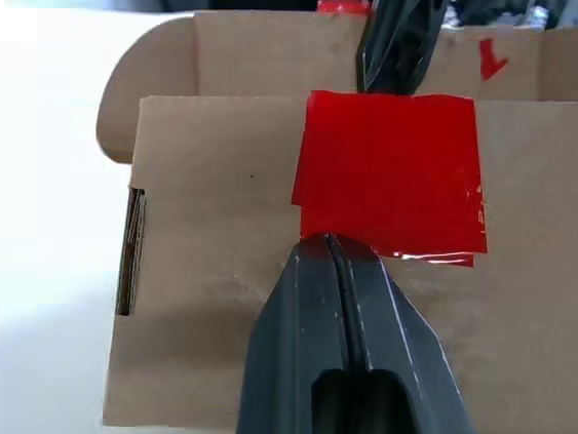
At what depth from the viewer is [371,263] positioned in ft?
0.261

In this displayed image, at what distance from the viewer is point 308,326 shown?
6.1 centimetres

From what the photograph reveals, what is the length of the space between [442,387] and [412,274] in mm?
42

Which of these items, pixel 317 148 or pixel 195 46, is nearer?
pixel 317 148

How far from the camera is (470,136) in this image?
0.107 metres

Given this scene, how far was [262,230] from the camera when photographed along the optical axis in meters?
0.102

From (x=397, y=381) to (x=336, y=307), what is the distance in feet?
0.049

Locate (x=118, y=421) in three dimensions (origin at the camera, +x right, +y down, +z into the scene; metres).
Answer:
(-0.038, 0.046, 0.090)

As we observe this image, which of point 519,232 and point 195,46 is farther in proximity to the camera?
point 195,46

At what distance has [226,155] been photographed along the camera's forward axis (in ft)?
0.358

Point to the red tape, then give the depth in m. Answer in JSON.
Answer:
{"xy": [387, 174], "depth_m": 0.104}

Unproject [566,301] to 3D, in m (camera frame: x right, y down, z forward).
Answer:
(0.067, 0.020, 0.095)

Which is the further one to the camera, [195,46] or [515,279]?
[195,46]

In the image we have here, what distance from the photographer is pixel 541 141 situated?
4.24 inches

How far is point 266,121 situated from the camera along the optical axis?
0.362ft

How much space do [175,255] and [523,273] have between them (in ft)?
0.283

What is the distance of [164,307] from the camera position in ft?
0.319

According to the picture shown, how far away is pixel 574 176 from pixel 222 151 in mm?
93
